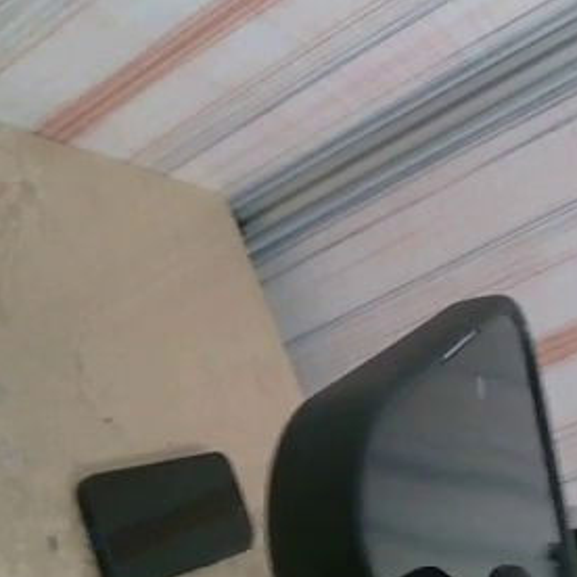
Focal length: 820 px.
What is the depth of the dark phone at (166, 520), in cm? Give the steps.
Actual size ≈ 7.0 cm
Opposite edges: (149, 465), (182, 571)
Size in pixels = √((182 − 149)² + (571 − 465)²) = 111 px
Distance from the camera = focal length × actual size ÷ size in pixels = 820 × 7.0 ÷ 111 = 51.7 cm
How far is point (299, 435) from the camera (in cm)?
7.8
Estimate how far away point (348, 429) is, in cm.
7.8
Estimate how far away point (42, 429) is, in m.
0.472
